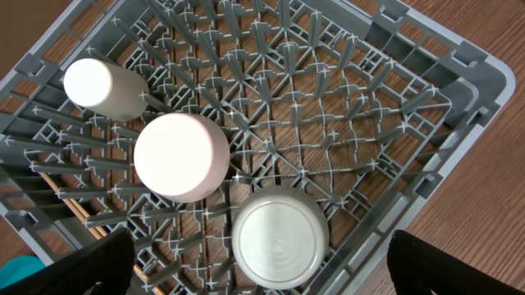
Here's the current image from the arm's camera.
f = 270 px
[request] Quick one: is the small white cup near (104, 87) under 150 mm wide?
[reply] yes
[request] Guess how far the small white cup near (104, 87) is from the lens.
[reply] 306 mm
